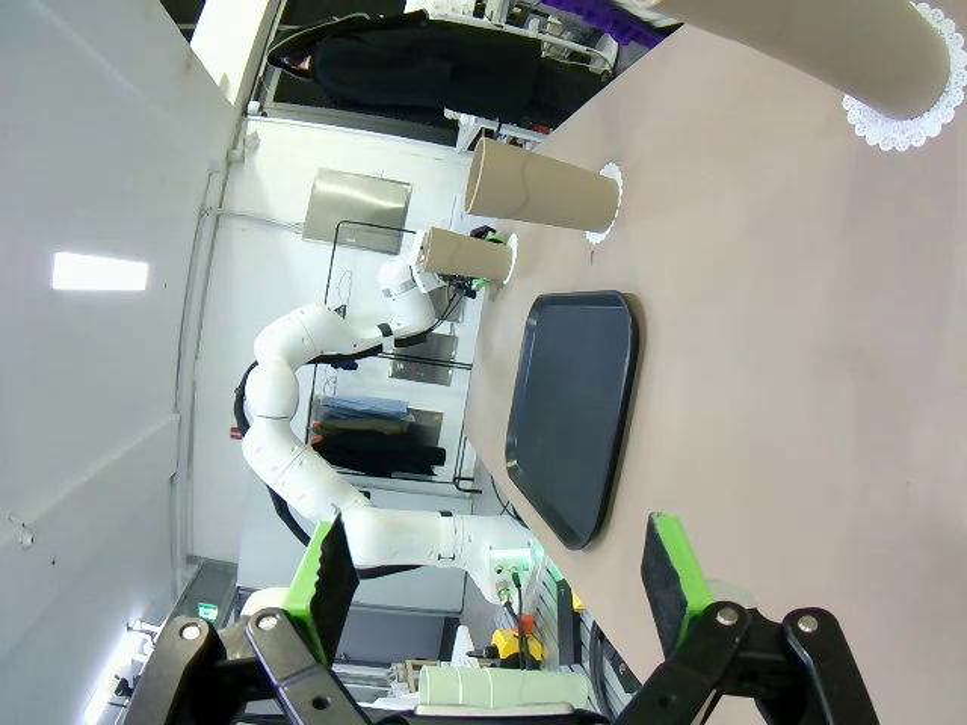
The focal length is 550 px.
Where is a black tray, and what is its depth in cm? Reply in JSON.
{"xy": [580, 416], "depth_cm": 58.7}
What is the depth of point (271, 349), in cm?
104.6
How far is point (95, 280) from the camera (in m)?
2.351
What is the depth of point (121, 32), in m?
1.821
